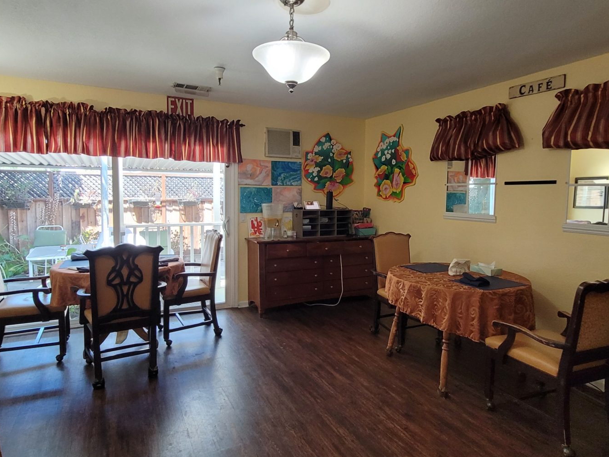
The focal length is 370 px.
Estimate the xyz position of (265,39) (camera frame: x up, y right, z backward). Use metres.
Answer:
(1.30, -0.27, -2.50)

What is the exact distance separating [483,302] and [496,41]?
1761 mm

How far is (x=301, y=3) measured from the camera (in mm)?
1985

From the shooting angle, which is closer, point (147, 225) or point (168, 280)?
point (168, 280)

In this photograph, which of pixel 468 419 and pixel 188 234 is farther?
pixel 188 234

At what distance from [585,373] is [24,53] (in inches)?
171

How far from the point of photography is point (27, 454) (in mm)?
1973

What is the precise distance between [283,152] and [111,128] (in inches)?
74.8

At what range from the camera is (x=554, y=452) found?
1991mm

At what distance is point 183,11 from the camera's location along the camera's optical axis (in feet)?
6.92

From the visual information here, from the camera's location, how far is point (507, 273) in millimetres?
3035

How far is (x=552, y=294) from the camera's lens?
2959mm

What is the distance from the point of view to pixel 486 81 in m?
3.29

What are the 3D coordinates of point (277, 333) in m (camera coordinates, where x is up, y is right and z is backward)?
(-1.05, -0.27, -3.67)

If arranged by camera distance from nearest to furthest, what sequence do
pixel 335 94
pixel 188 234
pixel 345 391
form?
pixel 345 391, pixel 335 94, pixel 188 234

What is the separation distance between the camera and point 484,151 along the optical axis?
11.1 feet

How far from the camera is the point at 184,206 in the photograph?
439 cm

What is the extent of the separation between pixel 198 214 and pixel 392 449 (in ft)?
10.9

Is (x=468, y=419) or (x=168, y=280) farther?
(x=168, y=280)

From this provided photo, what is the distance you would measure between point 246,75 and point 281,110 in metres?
1.33

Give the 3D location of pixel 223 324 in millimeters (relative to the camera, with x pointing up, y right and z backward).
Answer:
(-1020, -860, -3922)

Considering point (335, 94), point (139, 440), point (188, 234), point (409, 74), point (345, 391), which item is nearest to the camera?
point (139, 440)

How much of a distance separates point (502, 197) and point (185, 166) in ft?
11.1
